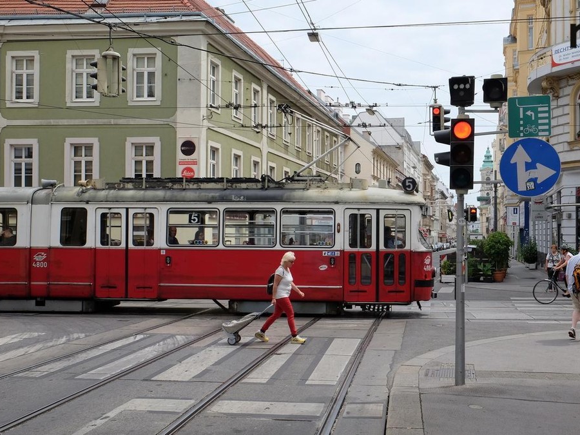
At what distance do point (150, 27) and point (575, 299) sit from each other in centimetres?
2045

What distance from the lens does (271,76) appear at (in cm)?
3519

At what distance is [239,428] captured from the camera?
7.25 metres

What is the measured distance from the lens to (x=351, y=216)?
16.8 m

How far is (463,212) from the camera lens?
878cm

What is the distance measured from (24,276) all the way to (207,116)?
11780 millimetres

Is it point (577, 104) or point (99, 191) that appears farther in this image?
point (577, 104)

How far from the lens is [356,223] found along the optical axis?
55.1ft

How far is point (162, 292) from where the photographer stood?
17569mm

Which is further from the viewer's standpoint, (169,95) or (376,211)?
(169,95)

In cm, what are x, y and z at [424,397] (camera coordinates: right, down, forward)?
(154, 206, 815)

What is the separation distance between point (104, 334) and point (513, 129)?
29.3 feet

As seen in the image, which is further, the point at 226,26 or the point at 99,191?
the point at 226,26

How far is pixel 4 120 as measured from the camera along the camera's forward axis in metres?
29.1

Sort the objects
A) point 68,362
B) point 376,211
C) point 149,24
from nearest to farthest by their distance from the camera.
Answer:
point 68,362 → point 376,211 → point 149,24

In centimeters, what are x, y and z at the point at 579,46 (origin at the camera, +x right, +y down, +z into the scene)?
(1175, -696, 2859)

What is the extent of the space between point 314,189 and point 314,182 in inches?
19.7

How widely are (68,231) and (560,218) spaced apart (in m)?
22.1

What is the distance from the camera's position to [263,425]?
24.2 ft

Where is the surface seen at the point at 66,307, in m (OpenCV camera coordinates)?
(-5.58, 2.26, 18.16)

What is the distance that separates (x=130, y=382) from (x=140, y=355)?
6.84 feet

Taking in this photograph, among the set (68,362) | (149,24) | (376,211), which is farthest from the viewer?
(149,24)

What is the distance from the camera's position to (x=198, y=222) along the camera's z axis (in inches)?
691
